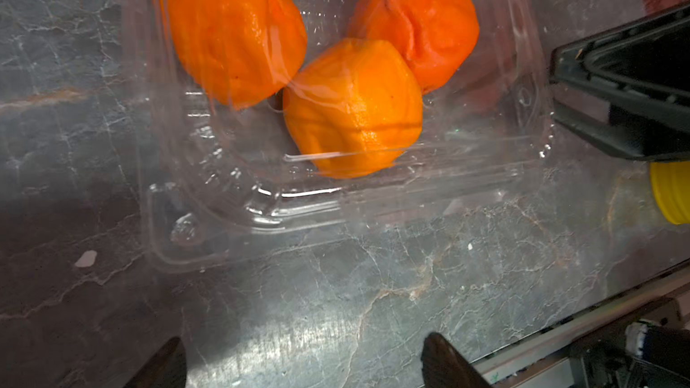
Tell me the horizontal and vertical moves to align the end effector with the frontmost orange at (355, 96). 23mm to the right and 56mm up in the gripper's frame.
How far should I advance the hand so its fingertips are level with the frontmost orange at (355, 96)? About 80mm.
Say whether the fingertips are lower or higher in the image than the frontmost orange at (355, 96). The fingertips are lower in the image.
